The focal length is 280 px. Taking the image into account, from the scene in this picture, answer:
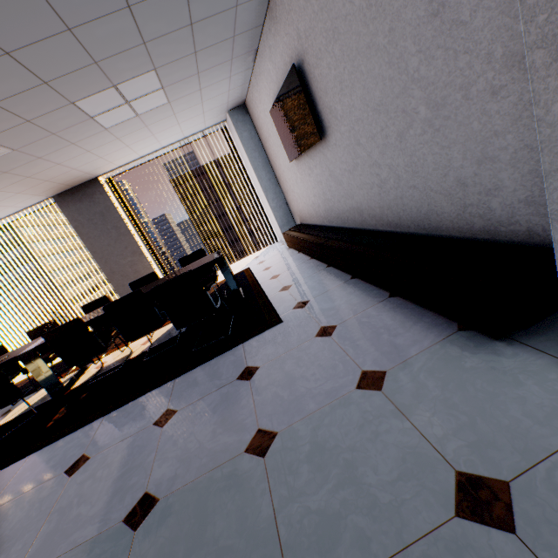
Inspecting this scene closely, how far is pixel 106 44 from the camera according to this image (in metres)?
2.53

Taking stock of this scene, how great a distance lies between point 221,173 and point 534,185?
207ft

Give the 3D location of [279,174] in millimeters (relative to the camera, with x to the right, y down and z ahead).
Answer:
(9, -2175, 5824)

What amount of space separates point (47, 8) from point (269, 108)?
3065 millimetres

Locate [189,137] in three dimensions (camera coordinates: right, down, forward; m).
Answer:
(-1.94, -3.08, 6.07)

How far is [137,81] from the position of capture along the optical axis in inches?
129

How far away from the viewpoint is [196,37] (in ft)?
9.82

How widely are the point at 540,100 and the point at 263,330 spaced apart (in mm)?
2519

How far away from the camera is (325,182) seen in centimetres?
385

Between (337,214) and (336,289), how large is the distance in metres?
1.38

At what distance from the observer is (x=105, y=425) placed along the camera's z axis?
256cm

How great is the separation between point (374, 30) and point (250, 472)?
2879mm

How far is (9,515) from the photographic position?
6.57 feet

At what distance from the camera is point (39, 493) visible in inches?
82.2

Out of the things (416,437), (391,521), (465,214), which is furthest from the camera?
(465,214)

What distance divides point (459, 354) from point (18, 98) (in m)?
4.27

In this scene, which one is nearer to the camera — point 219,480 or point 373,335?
point 219,480

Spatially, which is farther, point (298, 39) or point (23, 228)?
point (23, 228)

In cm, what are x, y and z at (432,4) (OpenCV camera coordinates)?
(82, -147, 150)

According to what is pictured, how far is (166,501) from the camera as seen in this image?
1.54m

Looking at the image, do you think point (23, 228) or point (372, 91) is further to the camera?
point (23, 228)

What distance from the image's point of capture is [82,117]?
3.47 meters

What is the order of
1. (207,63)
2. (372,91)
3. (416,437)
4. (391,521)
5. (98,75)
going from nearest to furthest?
(391,521) → (416,437) → (372,91) → (98,75) → (207,63)
